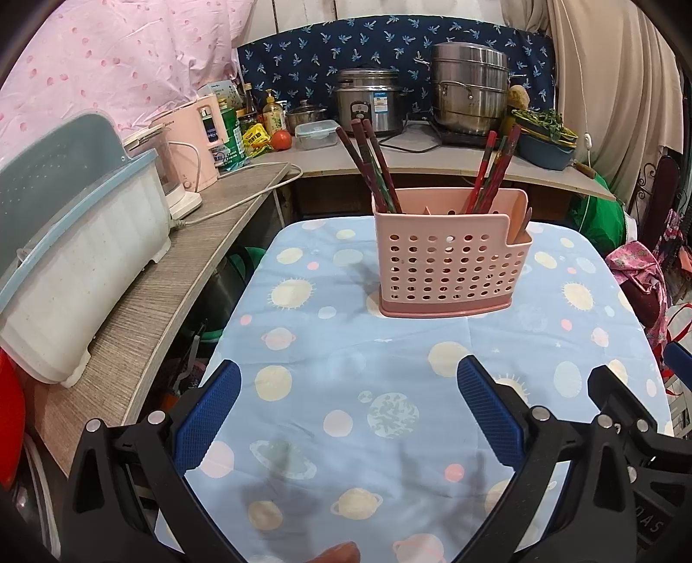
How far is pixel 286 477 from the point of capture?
8.00 inches

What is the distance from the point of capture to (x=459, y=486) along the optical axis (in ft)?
0.578

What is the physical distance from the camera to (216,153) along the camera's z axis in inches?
26.98

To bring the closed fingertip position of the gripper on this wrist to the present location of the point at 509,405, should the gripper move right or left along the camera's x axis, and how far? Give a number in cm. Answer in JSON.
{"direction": "right", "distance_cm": 5.4}

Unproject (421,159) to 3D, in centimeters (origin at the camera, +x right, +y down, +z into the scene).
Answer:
(20.5, -33.5, 65.8)

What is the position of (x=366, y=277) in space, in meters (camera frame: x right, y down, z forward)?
(0.029, -0.006, 0.395)

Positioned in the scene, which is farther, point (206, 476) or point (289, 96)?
point (289, 96)

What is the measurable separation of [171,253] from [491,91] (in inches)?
37.58

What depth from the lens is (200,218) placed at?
0.478 meters

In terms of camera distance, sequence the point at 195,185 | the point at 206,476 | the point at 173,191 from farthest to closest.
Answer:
1. the point at 195,185
2. the point at 173,191
3. the point at 206,476

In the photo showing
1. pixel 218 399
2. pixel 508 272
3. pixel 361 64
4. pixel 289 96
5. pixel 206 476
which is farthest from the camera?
pixel 289 96

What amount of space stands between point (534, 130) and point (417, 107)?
0.603 meters

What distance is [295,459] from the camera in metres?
0.218

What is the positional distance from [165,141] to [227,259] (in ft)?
1.104

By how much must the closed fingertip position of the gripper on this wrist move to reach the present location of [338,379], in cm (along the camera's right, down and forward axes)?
(-0.9, 7.4, 15.1)

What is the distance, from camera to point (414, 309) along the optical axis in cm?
32.6

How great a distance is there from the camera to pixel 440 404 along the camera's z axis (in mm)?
243

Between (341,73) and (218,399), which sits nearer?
(218,399)

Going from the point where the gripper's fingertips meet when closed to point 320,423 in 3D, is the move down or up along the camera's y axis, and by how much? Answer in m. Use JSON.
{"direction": "down", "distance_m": 0.112}

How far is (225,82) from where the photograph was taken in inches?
33.52

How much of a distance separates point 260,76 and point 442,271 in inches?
49.31

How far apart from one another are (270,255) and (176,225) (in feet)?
0.695

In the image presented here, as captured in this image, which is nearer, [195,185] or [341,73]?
[195,185]

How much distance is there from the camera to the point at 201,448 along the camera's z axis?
6.7 centimetres

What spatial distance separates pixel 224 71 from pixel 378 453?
54.29 inches

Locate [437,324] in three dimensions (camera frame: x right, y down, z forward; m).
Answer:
(0.114, 0.054, 0.318)

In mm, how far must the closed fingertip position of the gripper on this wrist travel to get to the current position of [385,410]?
158
